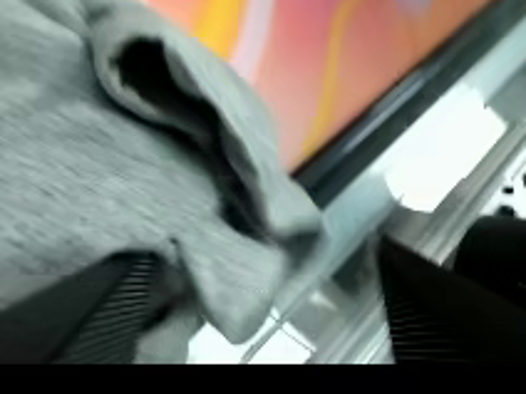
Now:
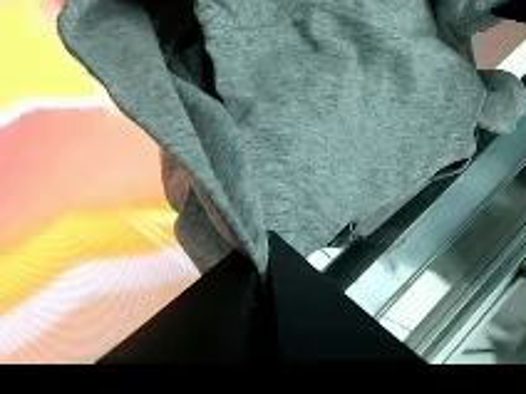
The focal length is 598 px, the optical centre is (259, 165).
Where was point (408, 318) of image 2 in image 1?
out of view
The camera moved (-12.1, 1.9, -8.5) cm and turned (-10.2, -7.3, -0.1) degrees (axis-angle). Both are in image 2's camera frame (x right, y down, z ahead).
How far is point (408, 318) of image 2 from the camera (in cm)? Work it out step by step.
Same point in image 1: out of view, so can't triangulate
Depth by eye ≈ 40.8 cm
